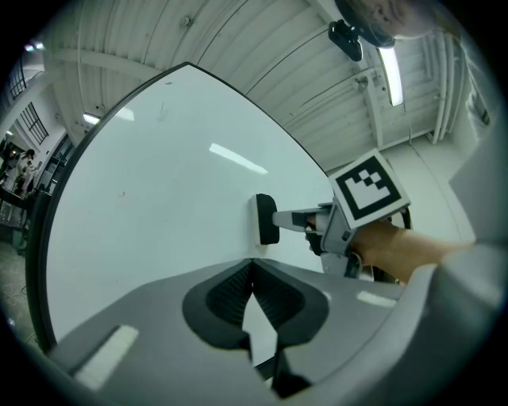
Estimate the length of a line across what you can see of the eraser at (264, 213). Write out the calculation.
True span ~ 10.7 cm
Opposite edges: (263, 193), (268, 244)
Apparent span = sqrt((268 - 263)**2 + (244 - 193)**2) = 51 px
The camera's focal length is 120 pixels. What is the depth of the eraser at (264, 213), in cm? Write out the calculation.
Depth = focal length * true span / apparent span = 120 * 10.7 / 51 = 25.2 cm
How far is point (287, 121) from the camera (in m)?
1.33
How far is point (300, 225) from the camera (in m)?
0.16
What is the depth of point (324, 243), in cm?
12.3
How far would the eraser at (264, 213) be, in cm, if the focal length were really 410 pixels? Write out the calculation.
Depth = focal length * true span / apparent span = 410 * 10.7 / 51 = 86.0 cm
